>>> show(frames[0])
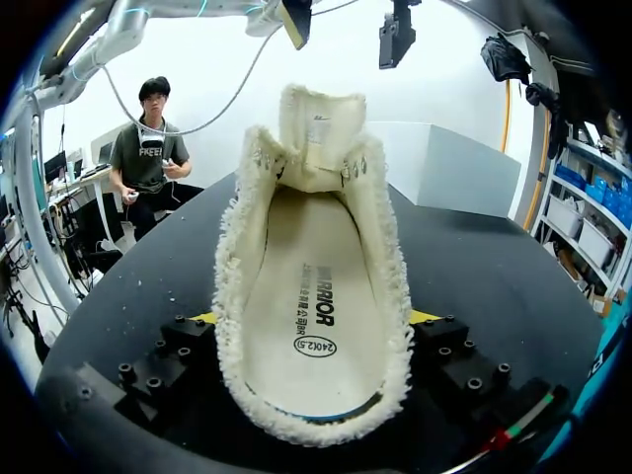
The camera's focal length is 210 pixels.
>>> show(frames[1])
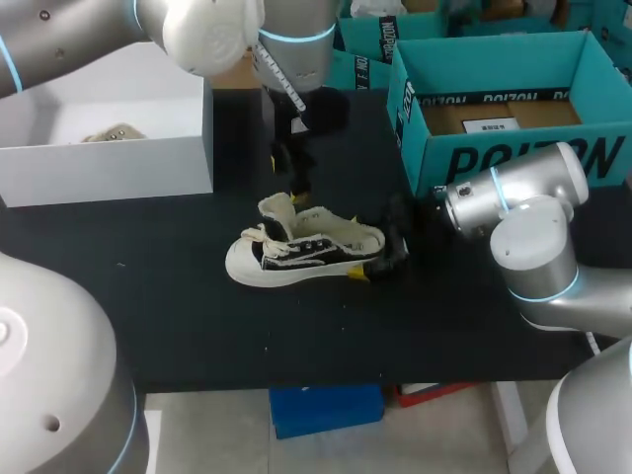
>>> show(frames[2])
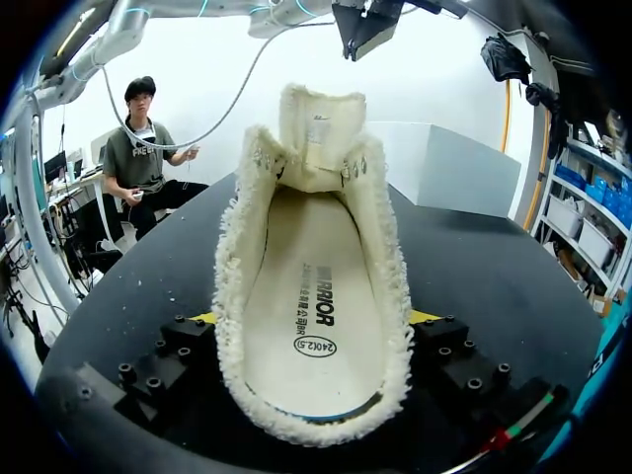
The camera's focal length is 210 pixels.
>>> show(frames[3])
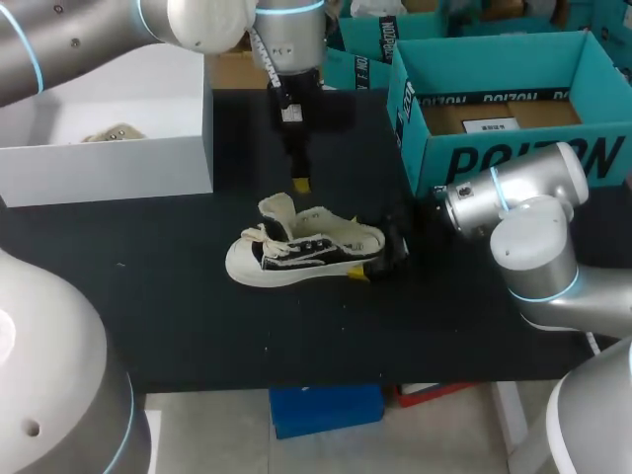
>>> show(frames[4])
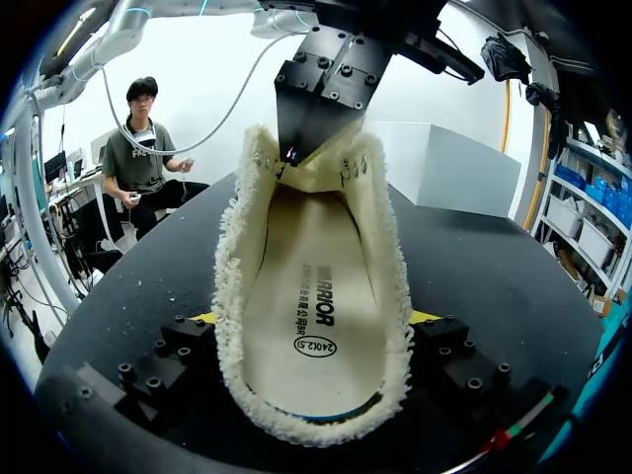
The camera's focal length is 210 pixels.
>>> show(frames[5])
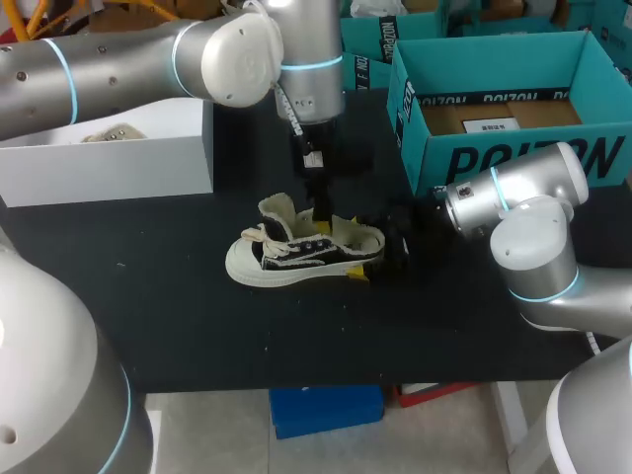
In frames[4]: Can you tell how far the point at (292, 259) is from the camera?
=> 14.0 cm
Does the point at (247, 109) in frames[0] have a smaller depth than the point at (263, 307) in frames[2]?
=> No
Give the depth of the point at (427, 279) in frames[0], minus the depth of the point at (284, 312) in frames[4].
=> 6.0 cm
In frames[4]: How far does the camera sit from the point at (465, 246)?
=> 21.4 cm
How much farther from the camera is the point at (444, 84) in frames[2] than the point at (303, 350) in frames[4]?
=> 100.8 cm
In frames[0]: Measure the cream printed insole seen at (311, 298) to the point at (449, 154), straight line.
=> 32.7 cm
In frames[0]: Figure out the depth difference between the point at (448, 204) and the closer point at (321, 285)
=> 20.6 cm
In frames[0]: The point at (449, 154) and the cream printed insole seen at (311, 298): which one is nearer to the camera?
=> The cream printed insole seen at (311, 298)
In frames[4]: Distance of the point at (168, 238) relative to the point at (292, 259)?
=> 15.1 cm
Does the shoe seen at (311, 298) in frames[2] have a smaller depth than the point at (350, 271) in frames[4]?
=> Yes
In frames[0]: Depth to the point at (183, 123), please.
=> 128.8 cm
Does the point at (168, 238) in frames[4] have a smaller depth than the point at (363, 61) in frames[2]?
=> Yes
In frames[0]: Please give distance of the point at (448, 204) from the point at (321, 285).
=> 32.5 cm
